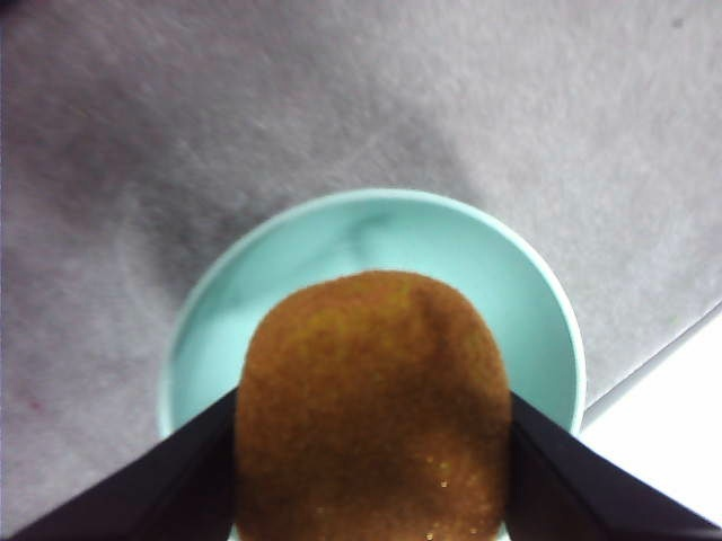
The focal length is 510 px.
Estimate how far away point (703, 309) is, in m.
0.222
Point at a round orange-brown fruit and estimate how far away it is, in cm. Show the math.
Position in the image: (375, 411)
Edges: (237, 406), (510, 406)
Size in the image = 510 - 237 = 273 px
True size ≈ 4.8 cm
Distance = focal length × true size / size in the image = 510 × 4.8 / 273 = 9.0 cm
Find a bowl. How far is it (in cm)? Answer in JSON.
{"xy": [342, 233], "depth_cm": 16.8}
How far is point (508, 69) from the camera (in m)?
0.195
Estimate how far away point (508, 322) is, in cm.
16.8
